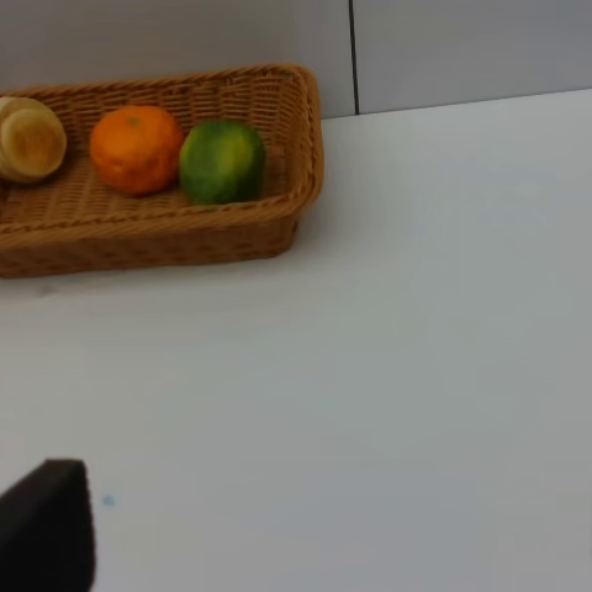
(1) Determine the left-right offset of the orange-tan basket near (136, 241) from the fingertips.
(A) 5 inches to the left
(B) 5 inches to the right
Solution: (A) 5 inches to the left
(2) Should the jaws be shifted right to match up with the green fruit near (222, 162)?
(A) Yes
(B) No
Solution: (B) No
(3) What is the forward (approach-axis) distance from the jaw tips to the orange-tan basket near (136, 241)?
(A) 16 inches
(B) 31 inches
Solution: (A) 16 inches
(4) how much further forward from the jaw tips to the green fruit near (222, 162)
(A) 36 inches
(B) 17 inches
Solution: (B) 17 inches
